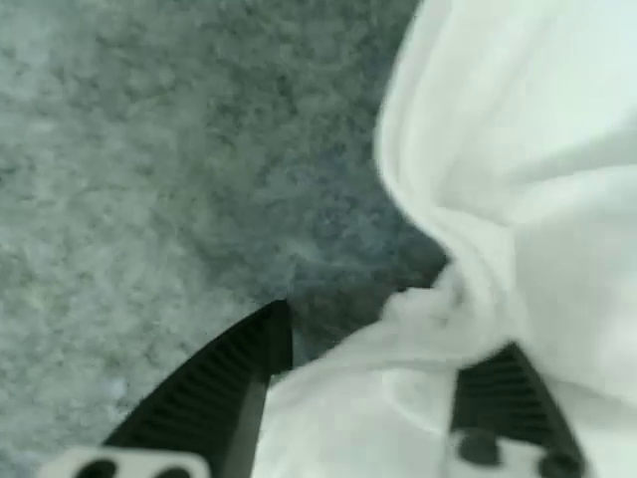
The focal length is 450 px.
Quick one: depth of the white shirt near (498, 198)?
Roughly 10.2 centimeters

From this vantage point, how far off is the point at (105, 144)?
Roughly 10.1 centimeters

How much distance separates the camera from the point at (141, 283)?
Roughly 11.7 centimeters

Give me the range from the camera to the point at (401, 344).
Roughly 11.2 centimeters

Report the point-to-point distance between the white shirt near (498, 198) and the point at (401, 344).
Roughly 4.2 centimeters

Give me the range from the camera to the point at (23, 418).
Roughly 13.8 centimeters

